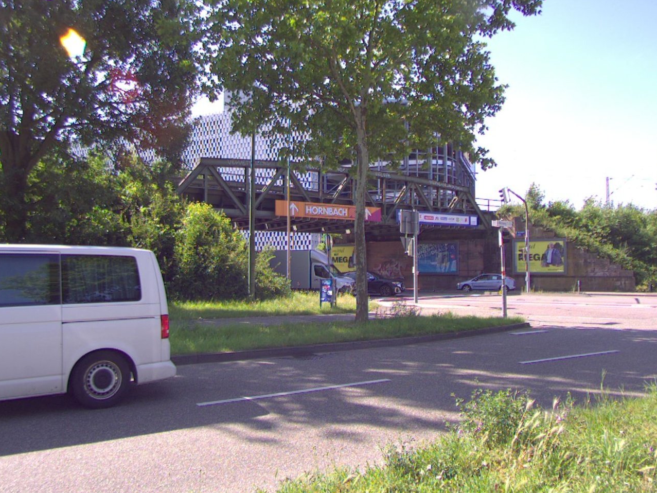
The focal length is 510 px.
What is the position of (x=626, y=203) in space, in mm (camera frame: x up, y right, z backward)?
(3895, 27662, -50969)

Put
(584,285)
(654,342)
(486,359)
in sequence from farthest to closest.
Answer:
(584,285) → (654,342) → (486,359)

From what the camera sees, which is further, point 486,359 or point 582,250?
point 582,250

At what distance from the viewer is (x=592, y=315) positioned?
1912 cm

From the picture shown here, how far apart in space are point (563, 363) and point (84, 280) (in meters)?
7.50

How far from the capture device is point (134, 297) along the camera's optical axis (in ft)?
19.1

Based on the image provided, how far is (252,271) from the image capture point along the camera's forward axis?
2309cm

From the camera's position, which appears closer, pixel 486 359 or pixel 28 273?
pixel 28 273

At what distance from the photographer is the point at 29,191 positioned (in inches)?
779

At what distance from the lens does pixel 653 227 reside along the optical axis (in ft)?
154

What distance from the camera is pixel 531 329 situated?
561 inches

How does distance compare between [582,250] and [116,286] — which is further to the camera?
[582,250]

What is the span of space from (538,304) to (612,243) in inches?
969

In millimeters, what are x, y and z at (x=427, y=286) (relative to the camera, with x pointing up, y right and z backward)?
(-2879, 7312, -38965)

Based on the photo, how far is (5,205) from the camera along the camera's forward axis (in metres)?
17.6

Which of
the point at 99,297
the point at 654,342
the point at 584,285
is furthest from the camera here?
the point at 584,285

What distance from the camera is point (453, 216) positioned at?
43429 mm

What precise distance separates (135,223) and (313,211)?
15.6m

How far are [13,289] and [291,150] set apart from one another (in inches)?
448

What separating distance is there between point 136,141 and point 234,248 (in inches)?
302

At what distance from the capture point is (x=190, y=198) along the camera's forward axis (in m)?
27.9

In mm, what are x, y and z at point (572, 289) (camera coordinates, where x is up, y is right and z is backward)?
(-2791, 16044, -35543)

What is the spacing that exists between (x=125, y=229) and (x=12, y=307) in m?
18.3
